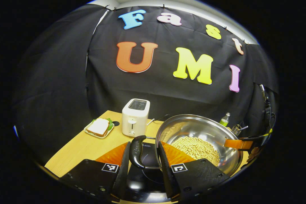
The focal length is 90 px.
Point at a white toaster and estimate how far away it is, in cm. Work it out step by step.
Location: (135, 117)
Opposite edges: (121, 115), (146, 119)
Apparent size = √((146 − 121)² + (119 − 115)²) = 25 px
True size ≈ 11.5 cm
Depth = focal length × true size ÷ apparent size = 90 × 11.5 ÷ 25 = 41.4 cm
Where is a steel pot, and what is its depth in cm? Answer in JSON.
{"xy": [202, 133], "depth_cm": 22.5}
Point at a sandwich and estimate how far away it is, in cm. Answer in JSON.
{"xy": [99, 128], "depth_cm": 39.1}
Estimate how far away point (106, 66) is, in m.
0.594
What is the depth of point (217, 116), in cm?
62.4
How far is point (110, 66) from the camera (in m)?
0.599
